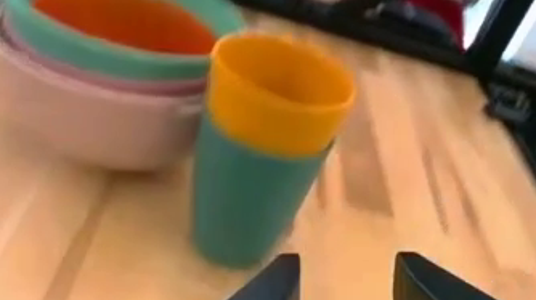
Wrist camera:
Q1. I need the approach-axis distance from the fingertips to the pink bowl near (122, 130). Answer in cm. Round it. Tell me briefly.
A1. 21 cm more.

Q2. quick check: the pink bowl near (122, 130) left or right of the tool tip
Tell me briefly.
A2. Left for the pink bowl near (122, 130).

